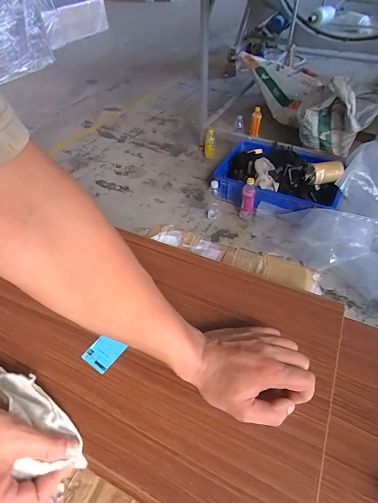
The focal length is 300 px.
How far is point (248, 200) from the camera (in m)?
1.444
